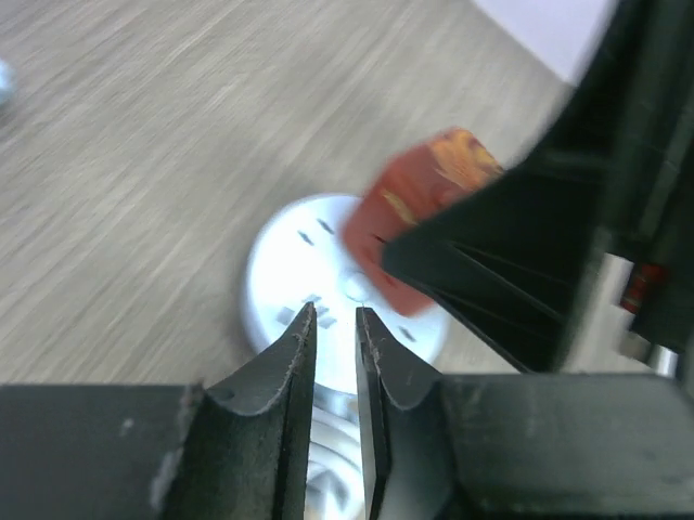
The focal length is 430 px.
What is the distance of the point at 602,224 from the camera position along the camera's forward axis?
0.094 meters

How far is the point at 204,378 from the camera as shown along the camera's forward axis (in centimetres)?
20.3

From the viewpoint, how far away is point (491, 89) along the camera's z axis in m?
0.339

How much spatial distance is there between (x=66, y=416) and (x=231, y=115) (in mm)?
242

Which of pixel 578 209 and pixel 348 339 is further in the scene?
pixel 348 339

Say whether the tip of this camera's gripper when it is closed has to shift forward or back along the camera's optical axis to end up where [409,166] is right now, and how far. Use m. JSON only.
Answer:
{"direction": "forward", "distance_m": 0.021}

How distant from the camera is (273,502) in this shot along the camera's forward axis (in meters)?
0.063

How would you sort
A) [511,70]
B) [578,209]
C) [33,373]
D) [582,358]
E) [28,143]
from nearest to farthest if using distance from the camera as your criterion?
[578,209] < [33,373] < [28,143] < [582,358] < [511,70]

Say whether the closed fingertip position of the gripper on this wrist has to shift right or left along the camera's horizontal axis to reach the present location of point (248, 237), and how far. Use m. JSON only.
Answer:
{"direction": "left", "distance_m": 0.050}

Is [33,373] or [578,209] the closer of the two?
[578,209]

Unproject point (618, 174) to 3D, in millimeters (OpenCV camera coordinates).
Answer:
(56, -18, 87)

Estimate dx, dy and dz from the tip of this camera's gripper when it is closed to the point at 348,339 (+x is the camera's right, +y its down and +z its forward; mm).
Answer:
(4, 17, 46)

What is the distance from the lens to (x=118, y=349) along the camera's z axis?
7.62 inches

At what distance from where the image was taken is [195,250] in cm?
21.9

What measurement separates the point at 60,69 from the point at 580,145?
252 mm

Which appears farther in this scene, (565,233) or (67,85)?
(67,85)

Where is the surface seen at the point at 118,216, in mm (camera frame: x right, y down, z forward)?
(-114, -23, 211)

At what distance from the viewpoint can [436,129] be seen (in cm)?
30.4

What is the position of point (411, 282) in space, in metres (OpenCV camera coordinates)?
(0.025, 0.008, 0.165)

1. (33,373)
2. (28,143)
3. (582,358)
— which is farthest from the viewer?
(582,358)

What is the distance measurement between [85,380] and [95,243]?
0.210ft

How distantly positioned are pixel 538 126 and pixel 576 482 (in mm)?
369

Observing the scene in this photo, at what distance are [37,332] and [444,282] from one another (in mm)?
175

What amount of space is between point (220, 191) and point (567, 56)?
0.337m

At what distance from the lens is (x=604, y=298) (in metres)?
0.314

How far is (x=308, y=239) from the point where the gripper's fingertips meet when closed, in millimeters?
64

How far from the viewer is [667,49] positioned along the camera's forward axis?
75mm
